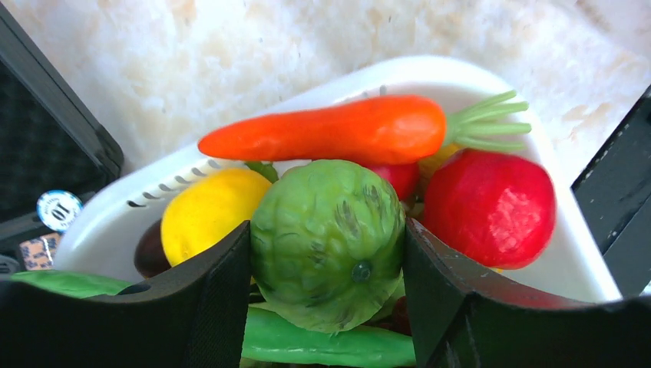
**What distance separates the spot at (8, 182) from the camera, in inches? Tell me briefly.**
In this image, the depth of the spot at (8, 182) is roughly 11.7 inches.

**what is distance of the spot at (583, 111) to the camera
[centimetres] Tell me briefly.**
The estimated depth of the spot at (583, 111) from the camera is 34.8 centimetres.

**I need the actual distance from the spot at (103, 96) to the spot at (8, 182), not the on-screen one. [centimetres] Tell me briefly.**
The real-world distance between the spot at (103, 96) and the spot at (8, 182) is approximately 12.1 centimetres.

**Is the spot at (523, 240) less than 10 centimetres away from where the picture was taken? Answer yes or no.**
no

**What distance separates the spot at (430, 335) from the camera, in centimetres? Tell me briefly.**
The spot at (430, 335) appears at a camera distance of 10.1 centimetres.

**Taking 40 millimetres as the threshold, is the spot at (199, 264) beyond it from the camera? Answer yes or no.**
yes

